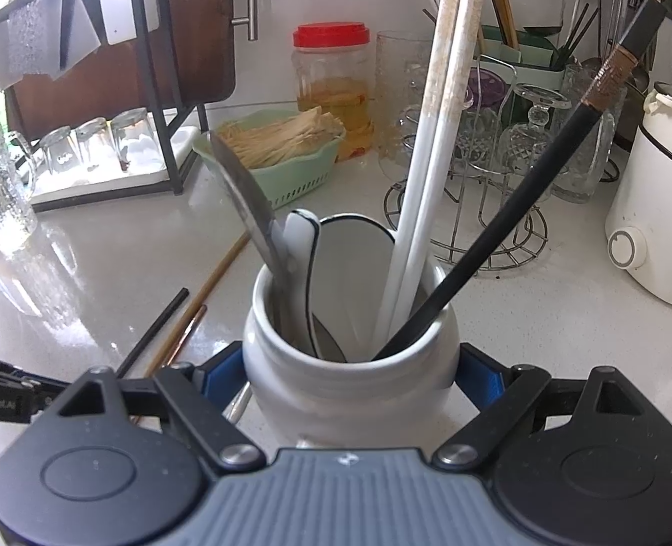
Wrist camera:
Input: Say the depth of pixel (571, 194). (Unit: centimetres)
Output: 38.3 centimetres
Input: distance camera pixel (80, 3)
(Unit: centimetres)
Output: 25.6 centimetres
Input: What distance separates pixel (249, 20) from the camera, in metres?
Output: 0.370 metres
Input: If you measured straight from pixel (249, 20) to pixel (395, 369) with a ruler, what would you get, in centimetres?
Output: 44.8 centimetres
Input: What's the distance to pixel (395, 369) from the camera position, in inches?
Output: 3.9 inches
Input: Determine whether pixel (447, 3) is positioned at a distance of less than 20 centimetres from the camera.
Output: yes
